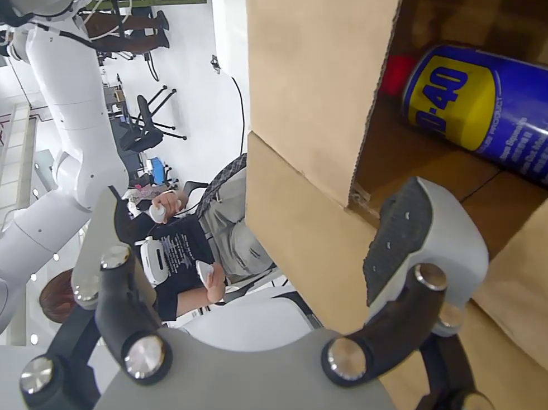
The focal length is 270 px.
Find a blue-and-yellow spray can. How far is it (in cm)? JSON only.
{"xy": [503, 112], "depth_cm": 14.5}
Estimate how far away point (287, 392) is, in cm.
5.2
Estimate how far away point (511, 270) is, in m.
0.090
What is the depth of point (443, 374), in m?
0.067
